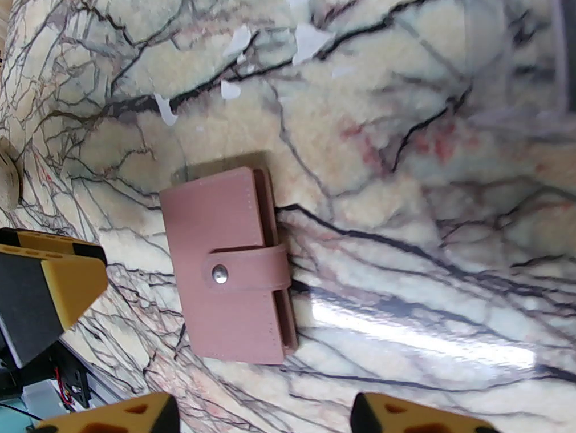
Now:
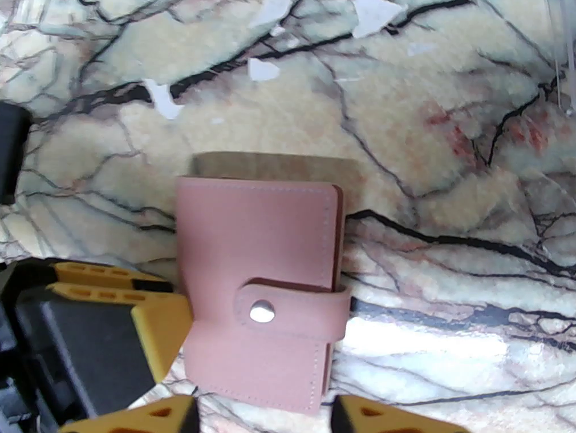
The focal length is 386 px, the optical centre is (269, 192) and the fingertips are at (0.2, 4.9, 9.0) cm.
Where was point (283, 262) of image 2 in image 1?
[229, 232]
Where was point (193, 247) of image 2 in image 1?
[174, 223]
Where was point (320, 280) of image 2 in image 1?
[254, 241]
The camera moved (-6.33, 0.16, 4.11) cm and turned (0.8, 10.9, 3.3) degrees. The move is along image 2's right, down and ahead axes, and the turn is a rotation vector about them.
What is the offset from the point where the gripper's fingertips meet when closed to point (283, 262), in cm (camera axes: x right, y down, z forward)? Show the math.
Same point in image 1: (229, 232)
Lens distortion: small
With the camera's turn undone = (229, 232) rotated by (-0.8, -10.9, -3.3) degrees = (155, 244)
Shift in x = 155 - 283 = -128 px
Pixels from centre = 155 - 269 = -114 px
Depth = (focal length · move right - pixels from centre · move ahead) / shift = (386 · (-6.33) - (-114) · 4.11) / (-128) = (-2443.38 - (-468.54)) / (-128) = -1974.84 / (-128) = 15.4 cm
Right of the camera = (x - centre x) · depth / focal length = (283 - 269) · 15.4 / 386 = 0.6 cm
Down from the camera = (y - centre y) · depth / focal length = (262 - 192) · 15.4 / 386 = 2.8 cm
Offset = (right, down, depth) - fingertips = (0.6, 2.8, 15.4) - (0.2, 4.9, 9.0) = (0.4, -2.1, 6.4) cm
If I closed now, would that point be between the fingertips? no
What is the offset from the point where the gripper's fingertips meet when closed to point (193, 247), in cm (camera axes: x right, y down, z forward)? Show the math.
Same point in image 1: (174, 223)
Lens distortion: small
With the camera's turn undone = (174, 223) rotated by (-0.8, -10.9, -3.3) degrees = (93, 239)
Shift in x = 93 - 193 = -100 px
Pixels from centre = 93 - 269 = -176 px
Depth = (focal length · move right - pixels from centre · move ahead) / shift = (386 · (-6.33) - (-176) · 4.11) / (-100) = (-2443.38 - (-723.36)) / (-100) = -1720.02 / (-100) = 17.2 cm
Right of the camera = (x - centre x) · depth / focal length = (193 - 269) · 17.2 / 386 = -3.4 cm
Down from the camera = (y - centre y) · depth / focal length = (247 - 192) · 17.2 / 386 = 2.5 cm
Offset = (right, down, depth) - fingertips = (-3.4, 2.5, 17.2) - (0.2, 4.9, 9.0) = (-3.6, -2.4, 8.2) cm
If I closed now, would that point be between the fingertips? no
